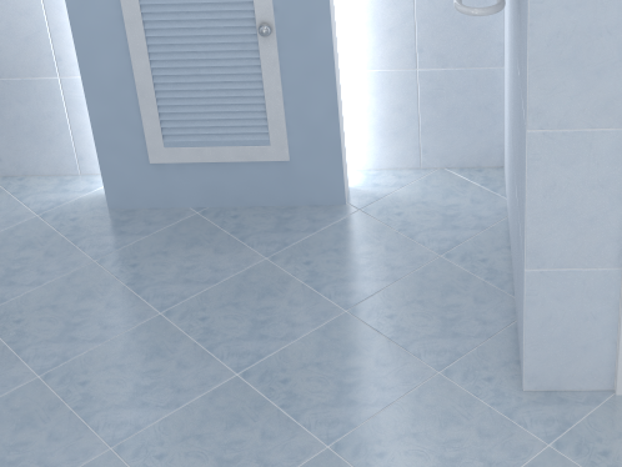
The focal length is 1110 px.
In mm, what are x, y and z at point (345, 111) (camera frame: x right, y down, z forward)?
(102, -361, 3274)

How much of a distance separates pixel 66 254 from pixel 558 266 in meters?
1.45

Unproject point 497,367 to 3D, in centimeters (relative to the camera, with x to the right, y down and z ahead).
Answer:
(43, 31, 257)

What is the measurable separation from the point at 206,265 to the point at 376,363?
632 millimetres

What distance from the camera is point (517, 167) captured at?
8.16 feet

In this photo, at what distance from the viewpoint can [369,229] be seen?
3.10 metres

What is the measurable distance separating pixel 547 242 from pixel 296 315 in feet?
2.54

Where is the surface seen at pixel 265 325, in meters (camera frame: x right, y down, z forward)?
(-0.11, 0.23, 2.79)

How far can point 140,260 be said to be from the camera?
3.07 meters

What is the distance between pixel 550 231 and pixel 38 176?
184cm

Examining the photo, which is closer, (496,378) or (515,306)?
(496,378)

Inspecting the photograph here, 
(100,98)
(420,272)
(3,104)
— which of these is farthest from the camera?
(3,104)

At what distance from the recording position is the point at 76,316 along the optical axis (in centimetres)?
289

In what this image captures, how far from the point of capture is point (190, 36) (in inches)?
117

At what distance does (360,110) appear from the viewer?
3266 mm

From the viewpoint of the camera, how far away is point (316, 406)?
2.52 metres

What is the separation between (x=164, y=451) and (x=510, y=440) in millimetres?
742

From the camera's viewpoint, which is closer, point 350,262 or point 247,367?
point 247,367

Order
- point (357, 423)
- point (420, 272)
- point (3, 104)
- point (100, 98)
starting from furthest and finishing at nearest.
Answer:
point (3, 104) > point (100, 98) > point (420, 272) > point (357, 423)

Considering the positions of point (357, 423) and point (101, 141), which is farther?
point (101, 141)

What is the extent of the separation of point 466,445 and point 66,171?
169cm

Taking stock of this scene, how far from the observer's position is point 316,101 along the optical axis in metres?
3.04

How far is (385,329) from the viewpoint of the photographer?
273 centimetres
